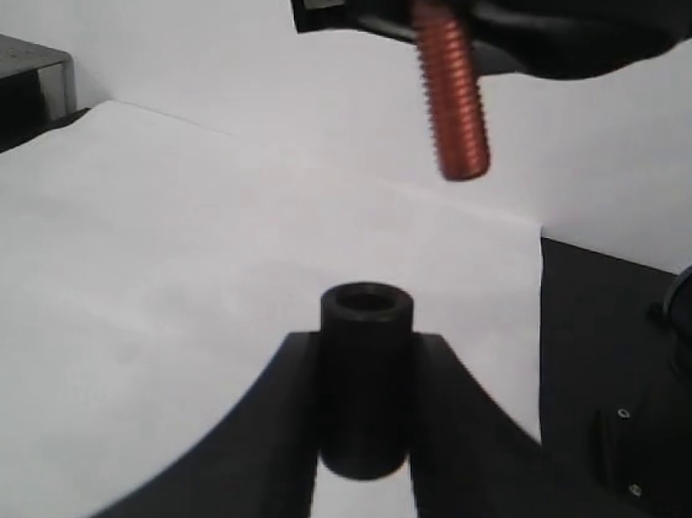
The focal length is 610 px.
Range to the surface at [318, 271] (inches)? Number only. 21.8
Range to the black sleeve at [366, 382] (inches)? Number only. 4.1
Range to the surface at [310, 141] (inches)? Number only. 27.7
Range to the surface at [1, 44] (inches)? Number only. 27.9
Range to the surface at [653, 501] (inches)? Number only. 16.9
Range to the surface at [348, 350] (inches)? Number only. 4.1
